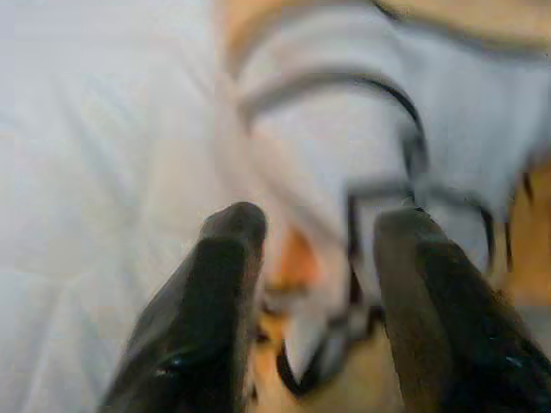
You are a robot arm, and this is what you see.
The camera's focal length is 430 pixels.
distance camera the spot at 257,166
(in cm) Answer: 16.1 centimetres
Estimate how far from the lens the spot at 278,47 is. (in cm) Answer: 16.3 centimetres
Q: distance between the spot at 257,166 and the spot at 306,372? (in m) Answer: 0.076 metres
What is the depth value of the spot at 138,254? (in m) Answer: 0.167 metres
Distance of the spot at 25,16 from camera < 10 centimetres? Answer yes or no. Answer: no
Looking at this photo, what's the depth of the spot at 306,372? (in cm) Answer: 15.2 centimetres
